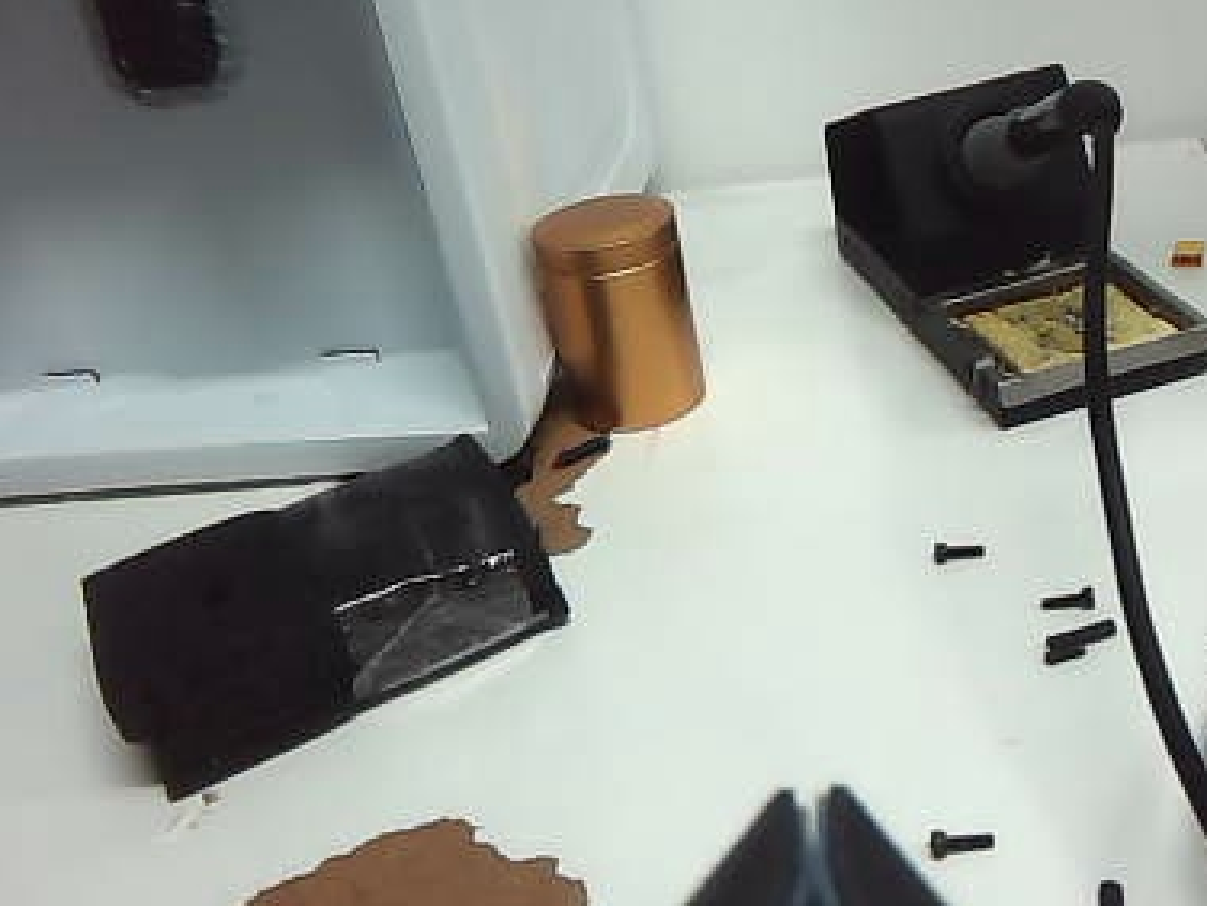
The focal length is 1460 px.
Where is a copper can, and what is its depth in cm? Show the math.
Location: (614, 287)
Opposite edges: (597, 197), (638, 425)
Size in the image = √((638 - 597)² + (425 - 197)²) = 232 px
True size ≈ 7.4 cm
Distance = focal length · true size / size in the image = 1460 · 7.4 / 232 = 46.6 cm
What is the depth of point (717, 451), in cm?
45.4
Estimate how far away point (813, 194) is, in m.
0.63
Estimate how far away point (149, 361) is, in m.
0.50
